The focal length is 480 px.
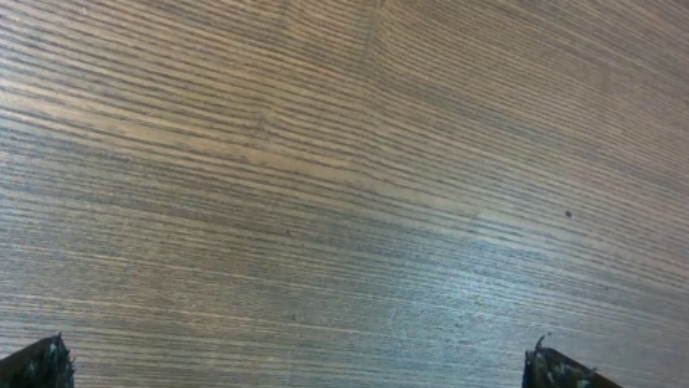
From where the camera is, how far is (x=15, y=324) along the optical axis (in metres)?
0.138

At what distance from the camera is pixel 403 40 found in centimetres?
20.1

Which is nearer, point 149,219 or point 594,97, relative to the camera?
point 149,219

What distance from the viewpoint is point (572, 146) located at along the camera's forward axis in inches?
9.55

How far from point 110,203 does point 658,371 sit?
29.1 centimetres

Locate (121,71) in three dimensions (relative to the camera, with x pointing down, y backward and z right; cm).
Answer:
(-4.1, -15.2, -7.4)

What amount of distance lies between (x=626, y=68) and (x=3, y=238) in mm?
291

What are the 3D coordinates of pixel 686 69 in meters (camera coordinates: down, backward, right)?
(-0.070, -0.282, 0.191)

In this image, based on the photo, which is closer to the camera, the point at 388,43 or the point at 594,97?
the point at 388,43

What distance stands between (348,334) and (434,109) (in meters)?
0.100

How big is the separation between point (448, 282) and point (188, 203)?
115mm

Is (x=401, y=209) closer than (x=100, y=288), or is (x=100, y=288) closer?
(x=100, y=288)

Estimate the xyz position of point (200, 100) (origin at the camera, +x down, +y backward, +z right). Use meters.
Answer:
(-0.033, -0.164, -0.051)

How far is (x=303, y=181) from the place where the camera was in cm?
18.1

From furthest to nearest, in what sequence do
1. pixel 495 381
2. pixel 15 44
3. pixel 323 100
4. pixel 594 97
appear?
pixel 594 97 → pixel 495 381 → pixel 323 100 → pixel 15 44

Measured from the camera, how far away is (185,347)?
0.161 meters

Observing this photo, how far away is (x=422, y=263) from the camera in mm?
204

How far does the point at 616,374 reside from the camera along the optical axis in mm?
256

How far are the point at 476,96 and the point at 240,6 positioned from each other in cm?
11.0

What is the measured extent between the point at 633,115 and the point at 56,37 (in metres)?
0.271

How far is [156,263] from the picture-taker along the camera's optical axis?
0.157 m

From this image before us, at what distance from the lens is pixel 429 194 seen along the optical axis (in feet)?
0.675

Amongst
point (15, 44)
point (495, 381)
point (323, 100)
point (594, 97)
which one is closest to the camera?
point (15, 44)
